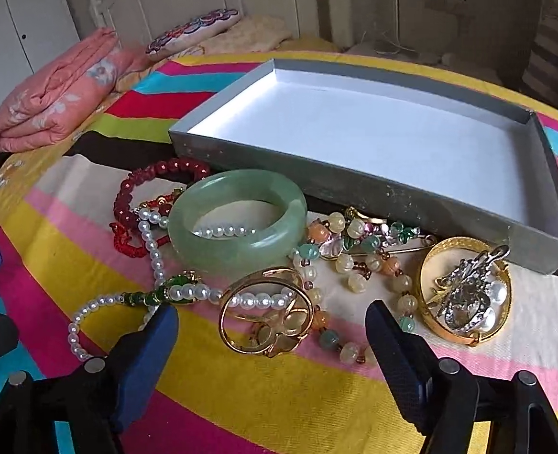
(1) Estimate the distance between the camera and the point at (265, 177). I need it in cm.
Solution: 17.9 cm
(2) Give me the range from the camera to the point at (451, 184). I need it in cm.
Solution: 17.8 cm
(3) Please tell me the depth of the point at (362, 282) as seen from the camera. I need it in cm.
Solution: 14.2 cm
